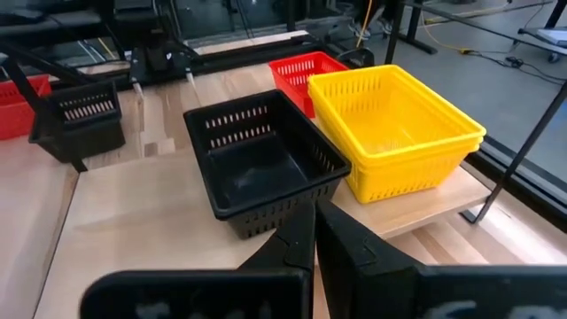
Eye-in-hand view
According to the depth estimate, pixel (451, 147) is 24.2 centimetres from the camera.
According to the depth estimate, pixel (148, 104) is 54.2 centimetres from the camera.
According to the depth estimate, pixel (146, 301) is 3.6 centimetres from the camera.
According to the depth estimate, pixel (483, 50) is 297.5 centimetres from the camera.
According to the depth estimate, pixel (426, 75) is 261.6 centimetres from the camera.
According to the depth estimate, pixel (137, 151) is 43.3 centimetres from the camera.
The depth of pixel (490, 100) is 225.8 centimetres.
